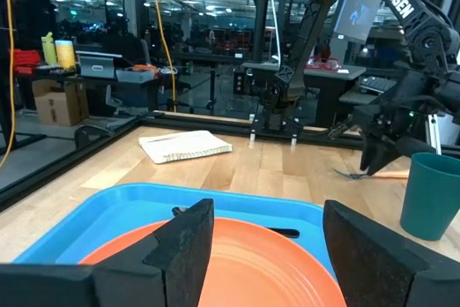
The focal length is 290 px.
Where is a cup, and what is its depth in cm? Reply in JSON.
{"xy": [443, 180], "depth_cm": 37.1}
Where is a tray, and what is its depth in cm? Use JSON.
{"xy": [128, 206], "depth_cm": 41.9}
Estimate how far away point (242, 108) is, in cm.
371.8
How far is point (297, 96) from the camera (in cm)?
71.1
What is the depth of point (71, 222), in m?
0.337
